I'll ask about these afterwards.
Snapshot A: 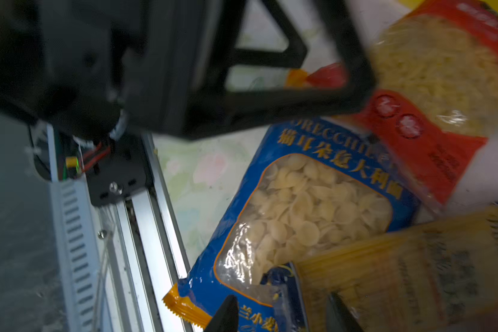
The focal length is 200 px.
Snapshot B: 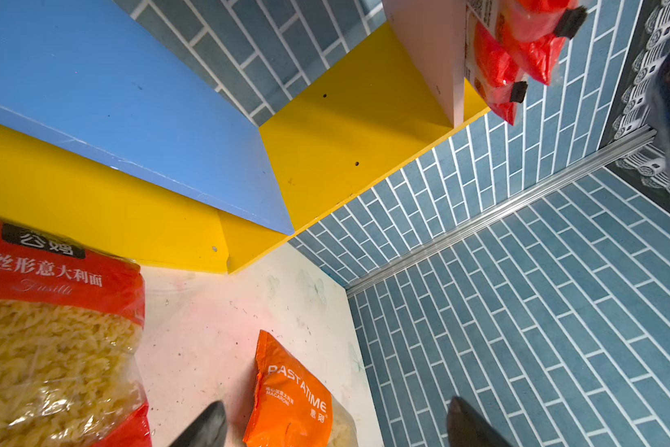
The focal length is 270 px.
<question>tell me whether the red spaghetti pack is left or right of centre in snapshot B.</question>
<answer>Left</answer>
